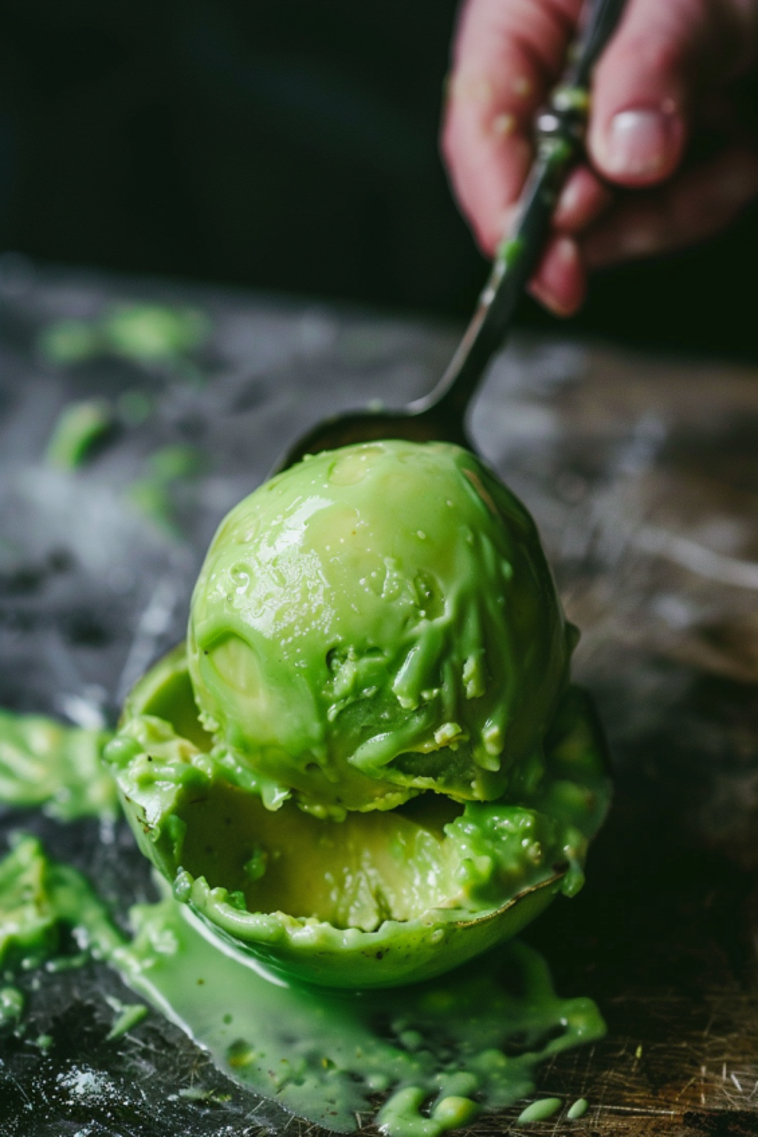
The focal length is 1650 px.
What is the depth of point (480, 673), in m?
0.251
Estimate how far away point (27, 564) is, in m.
0.355
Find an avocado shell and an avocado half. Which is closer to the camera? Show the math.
Avocado shell: pixel (311, 934), depth ~ 24.3 cm
Avocado half: pixel (360, 858), depth ~ 26.9 cm
Depths: 24.3 < 26.9
Closer: avocado shell
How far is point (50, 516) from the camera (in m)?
0.370
